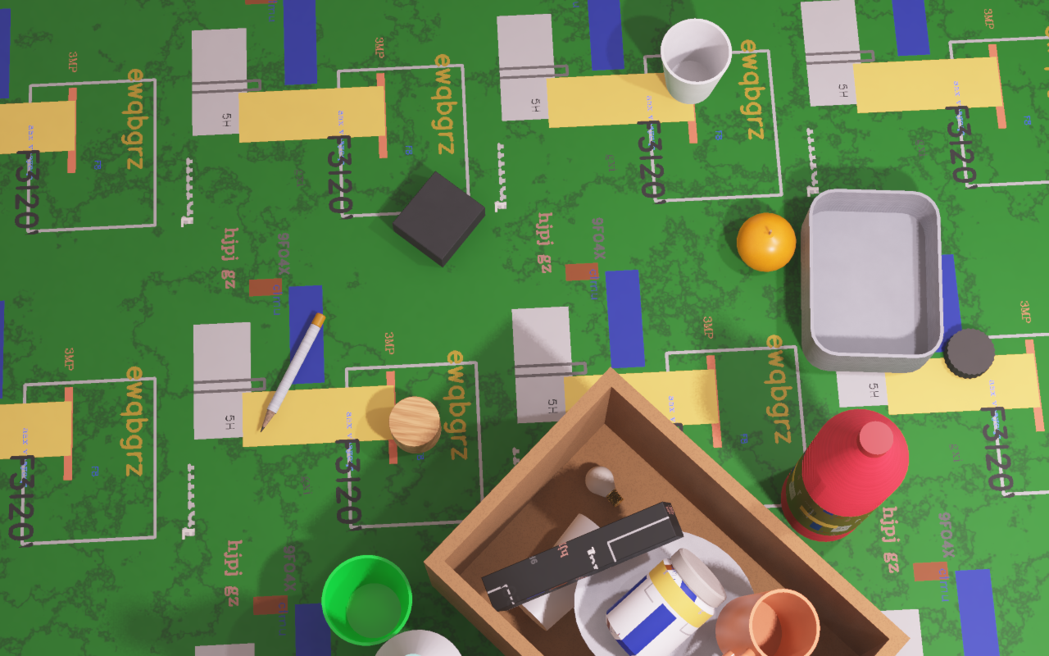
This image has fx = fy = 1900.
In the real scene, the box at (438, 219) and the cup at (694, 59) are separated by 0.3 m, point to point.
